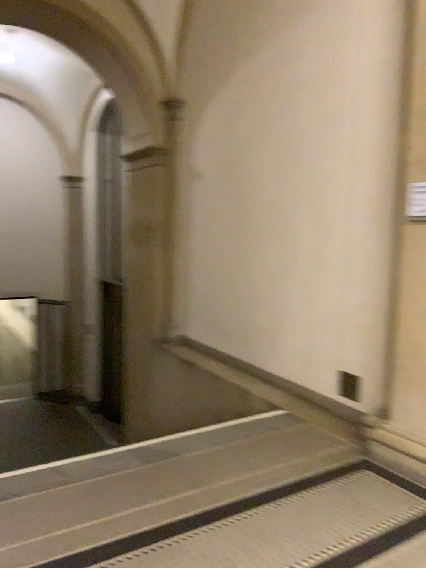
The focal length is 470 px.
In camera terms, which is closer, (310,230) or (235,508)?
(235,508)

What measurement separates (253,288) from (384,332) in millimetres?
1666

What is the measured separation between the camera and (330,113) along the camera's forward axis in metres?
3.91

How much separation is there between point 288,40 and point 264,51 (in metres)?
0.42

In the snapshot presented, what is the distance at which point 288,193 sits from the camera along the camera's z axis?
440cm

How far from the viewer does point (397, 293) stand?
3246mm

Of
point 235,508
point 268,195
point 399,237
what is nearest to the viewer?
point 235,508

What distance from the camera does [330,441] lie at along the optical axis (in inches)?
134

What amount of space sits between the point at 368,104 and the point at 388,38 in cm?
46

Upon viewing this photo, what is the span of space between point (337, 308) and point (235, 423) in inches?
49.2

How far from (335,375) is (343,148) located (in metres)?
1.86

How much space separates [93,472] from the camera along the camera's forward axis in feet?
9.47

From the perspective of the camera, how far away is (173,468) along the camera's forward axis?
296cm

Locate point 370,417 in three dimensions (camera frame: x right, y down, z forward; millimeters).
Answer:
(1137, 978, 3434)

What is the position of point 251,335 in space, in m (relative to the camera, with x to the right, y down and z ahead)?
(0.39, 0.55, 4.96)

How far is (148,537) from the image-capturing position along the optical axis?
2289 millimetres

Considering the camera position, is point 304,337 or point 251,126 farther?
point 251,126

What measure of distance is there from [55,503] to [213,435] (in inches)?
49.2

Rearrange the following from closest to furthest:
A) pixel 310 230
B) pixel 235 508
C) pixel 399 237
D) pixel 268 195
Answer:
1. pixel 235 508
2. pixel 399 237
3. pixel 310 230
4. pixel 268 195

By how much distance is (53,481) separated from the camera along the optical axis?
109 inches

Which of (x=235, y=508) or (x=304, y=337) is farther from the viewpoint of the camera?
(x=304, y=337)

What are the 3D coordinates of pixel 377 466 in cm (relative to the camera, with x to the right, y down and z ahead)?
(105, 119, 306)

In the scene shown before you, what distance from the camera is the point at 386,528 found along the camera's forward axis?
2400 millimetres
